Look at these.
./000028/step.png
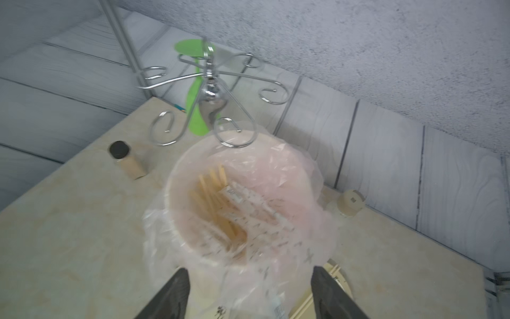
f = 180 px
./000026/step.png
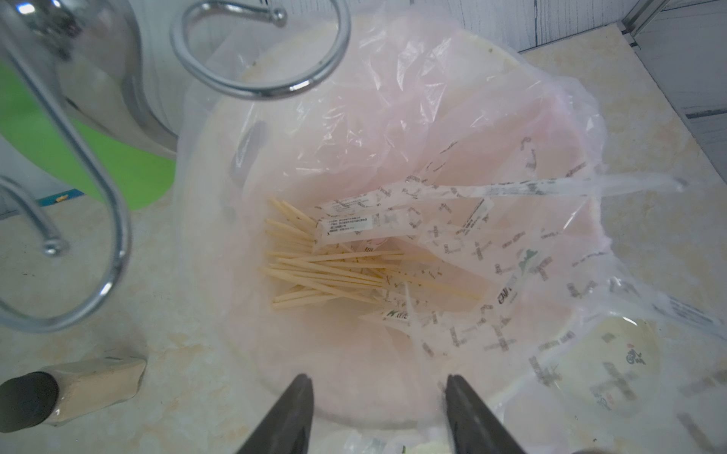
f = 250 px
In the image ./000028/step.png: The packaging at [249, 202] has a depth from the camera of 29.1 cm.
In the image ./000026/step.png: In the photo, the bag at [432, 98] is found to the right of the gripper.
